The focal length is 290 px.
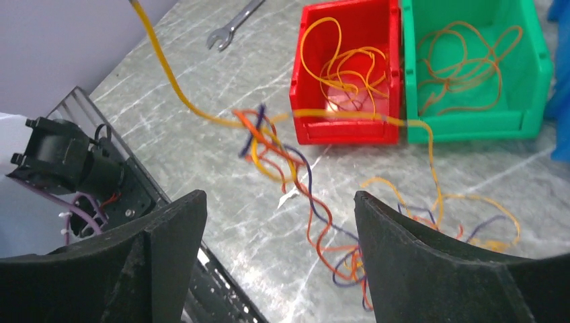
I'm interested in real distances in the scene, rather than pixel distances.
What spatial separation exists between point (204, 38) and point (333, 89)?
298 mm

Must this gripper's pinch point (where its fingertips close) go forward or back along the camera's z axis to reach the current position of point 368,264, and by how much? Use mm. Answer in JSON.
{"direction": "back", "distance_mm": 28}

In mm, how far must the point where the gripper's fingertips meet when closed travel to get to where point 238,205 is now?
259

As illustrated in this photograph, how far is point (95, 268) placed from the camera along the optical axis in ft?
0.212

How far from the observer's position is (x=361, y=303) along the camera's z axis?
1.003ft

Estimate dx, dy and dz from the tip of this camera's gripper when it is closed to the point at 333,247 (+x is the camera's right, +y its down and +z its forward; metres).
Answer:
(0.055, 0.082, 0.187)

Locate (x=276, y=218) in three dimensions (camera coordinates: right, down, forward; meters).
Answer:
(-0.017, 0.074, 0.372)

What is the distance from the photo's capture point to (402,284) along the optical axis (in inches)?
3.30

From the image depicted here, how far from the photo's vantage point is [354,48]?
0.422 m

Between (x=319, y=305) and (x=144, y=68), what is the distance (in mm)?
541

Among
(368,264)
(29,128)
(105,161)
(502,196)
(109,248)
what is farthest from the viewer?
(105,161)

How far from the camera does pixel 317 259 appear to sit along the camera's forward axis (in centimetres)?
33.7

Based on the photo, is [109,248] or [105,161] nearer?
[109,248]

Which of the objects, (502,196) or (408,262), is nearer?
(408,262)

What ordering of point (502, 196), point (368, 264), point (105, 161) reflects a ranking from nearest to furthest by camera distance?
point (368, 264), point (502, 196), point (105, 161)

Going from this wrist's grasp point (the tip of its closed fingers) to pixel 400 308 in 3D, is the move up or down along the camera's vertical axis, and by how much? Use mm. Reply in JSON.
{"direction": "down", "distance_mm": 25}

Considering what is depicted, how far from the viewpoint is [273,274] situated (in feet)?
1.139

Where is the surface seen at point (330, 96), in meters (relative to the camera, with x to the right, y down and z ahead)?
(0.057, -0.090, 0.412)

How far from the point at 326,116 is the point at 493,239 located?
9.27 inches

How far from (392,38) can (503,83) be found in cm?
14.1

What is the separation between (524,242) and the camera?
28.0 cm

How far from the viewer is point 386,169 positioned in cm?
34.9

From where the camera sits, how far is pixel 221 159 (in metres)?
0.435

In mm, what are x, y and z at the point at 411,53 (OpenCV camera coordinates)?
(129, -113, 307)

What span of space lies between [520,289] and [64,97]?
2.624 ft

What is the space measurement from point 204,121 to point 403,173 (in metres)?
0.314

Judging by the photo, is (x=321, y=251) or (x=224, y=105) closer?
(x=321, y=251)
